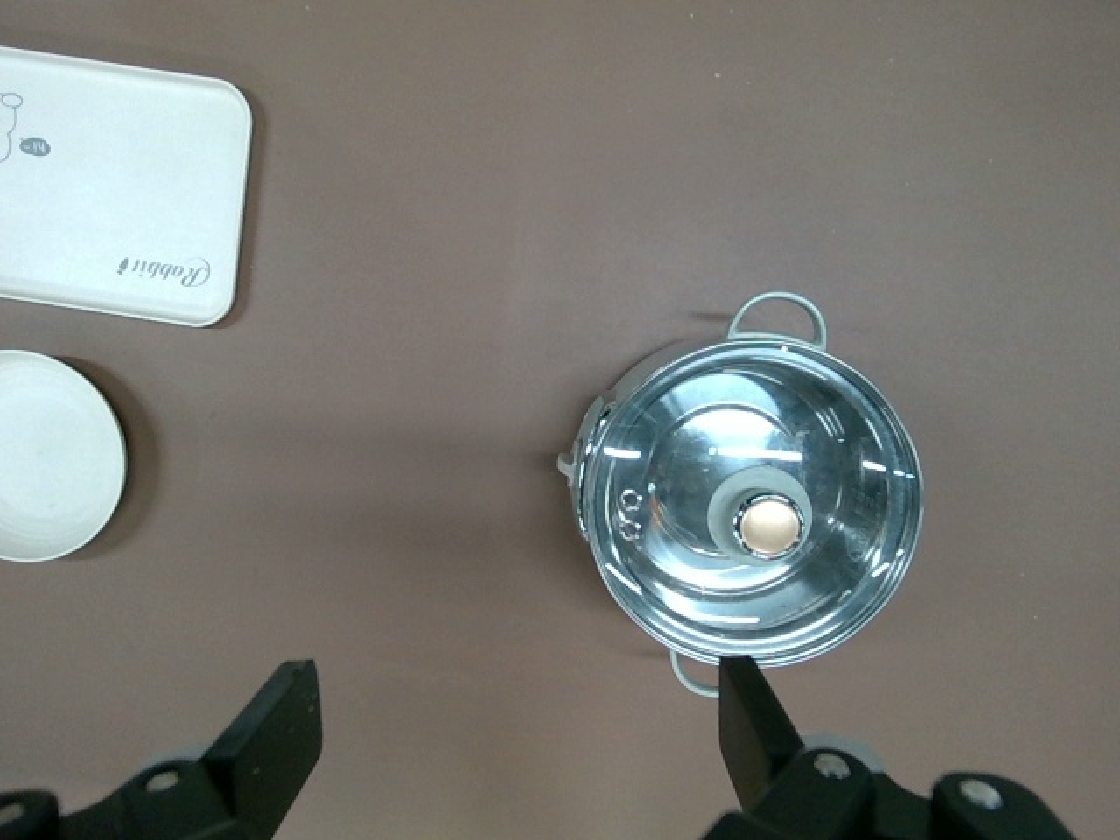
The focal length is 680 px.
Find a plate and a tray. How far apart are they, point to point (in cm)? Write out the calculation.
Plate: pixel (60, 429), depth ≈ 63.6 cm
Tray: pixel (123, 158), depth ≈ 60.9 cm
Gap across the image ≈ 25.9 cm
Depth gap = 63.6 - 60.9 = 2.7 cm
Total distance = √(gap across the image² + depth gap²) = √(25.9² + 2.7²) = 26.0 cm
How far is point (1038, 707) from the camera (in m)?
0.620
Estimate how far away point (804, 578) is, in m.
0.559
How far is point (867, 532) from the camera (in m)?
0.517
